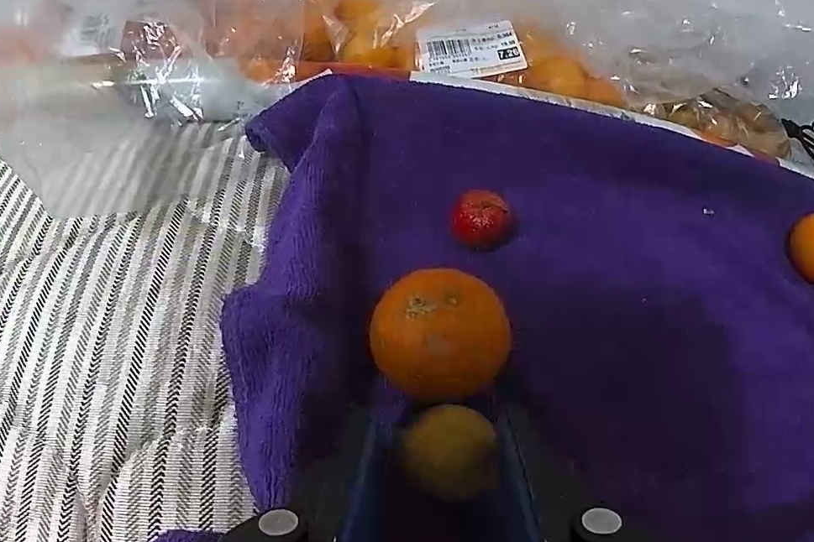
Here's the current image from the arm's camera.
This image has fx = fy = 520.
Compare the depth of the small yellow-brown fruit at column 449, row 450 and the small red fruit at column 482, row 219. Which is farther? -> The small red fruit.
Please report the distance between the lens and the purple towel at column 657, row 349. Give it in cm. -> About 18.8 centimeters from the camera.
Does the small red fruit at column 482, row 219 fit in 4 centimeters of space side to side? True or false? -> True
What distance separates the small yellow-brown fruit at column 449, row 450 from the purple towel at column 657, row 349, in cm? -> I'd say 10.7 centimeters.
